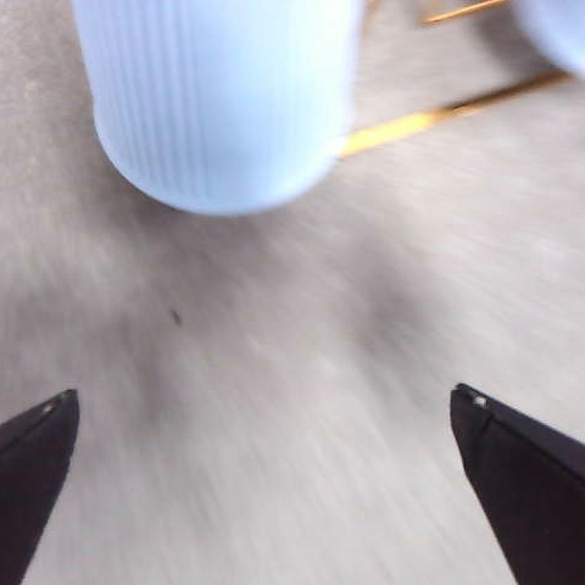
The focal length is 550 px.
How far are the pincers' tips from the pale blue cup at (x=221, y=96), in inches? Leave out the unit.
3.0
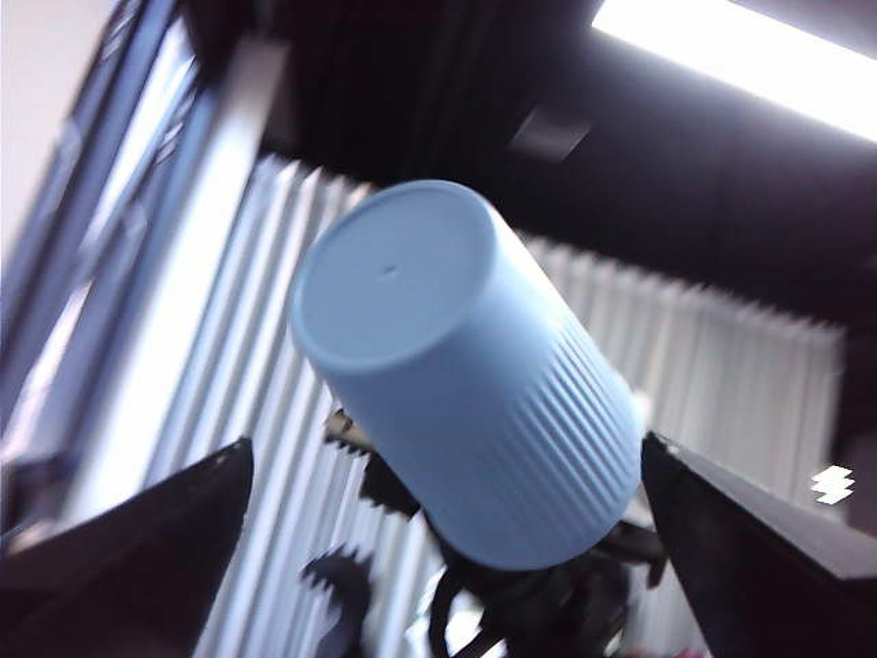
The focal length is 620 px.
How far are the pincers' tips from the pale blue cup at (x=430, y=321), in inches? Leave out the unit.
1.3
